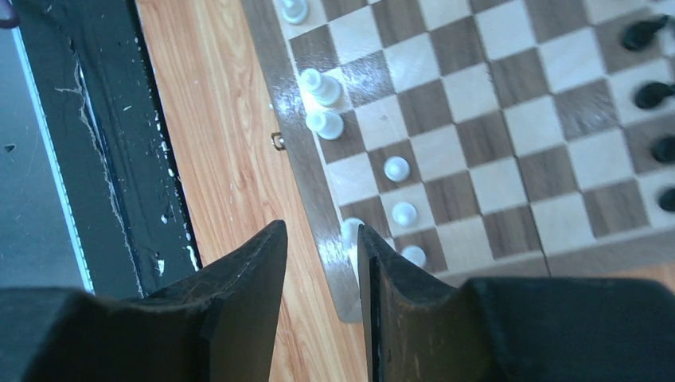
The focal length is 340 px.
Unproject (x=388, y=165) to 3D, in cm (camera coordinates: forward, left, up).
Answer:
(22.7, -3.6, 1.6)

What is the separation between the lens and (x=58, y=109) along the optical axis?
0.32 m

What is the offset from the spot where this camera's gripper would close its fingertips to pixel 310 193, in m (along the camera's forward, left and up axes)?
(0.097, 0.011, 0.015)

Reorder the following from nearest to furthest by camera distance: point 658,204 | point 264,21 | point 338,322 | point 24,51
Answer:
point 658,204, point 264,21, point 338,322, point 24,51

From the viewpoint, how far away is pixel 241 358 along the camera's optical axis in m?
0.08

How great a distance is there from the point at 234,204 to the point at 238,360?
21.9 cm

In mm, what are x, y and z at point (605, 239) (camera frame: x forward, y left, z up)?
(204, -164, -30)

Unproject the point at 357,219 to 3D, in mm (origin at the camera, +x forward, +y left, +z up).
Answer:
(237, -16, -21)

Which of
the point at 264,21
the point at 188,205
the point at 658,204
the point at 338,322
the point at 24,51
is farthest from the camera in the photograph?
the point at 24,51

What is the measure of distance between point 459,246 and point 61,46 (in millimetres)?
383

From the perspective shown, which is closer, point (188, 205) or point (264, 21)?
point (264, 21)

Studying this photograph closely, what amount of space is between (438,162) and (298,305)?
0.16 meters

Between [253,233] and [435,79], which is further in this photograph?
[253,233]

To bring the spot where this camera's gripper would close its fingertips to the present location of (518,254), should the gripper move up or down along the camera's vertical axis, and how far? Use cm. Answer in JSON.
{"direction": "down", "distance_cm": 2.4}

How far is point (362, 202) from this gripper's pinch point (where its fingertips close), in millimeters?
92

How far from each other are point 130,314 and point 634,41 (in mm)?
262

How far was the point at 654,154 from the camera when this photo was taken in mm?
193

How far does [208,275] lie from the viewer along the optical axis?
0.286ft

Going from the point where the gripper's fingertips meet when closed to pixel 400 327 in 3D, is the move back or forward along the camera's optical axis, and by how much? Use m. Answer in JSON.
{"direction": "back", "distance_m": 0.092}

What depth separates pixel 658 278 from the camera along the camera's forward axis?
22.1 cm

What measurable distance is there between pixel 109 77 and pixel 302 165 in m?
0.21

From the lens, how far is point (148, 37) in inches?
11.56

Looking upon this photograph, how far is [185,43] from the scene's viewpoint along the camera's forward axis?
286 millimetres

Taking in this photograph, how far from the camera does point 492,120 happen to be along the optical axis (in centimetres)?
21.3

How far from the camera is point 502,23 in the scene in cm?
20.7

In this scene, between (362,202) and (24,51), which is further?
(24,51)
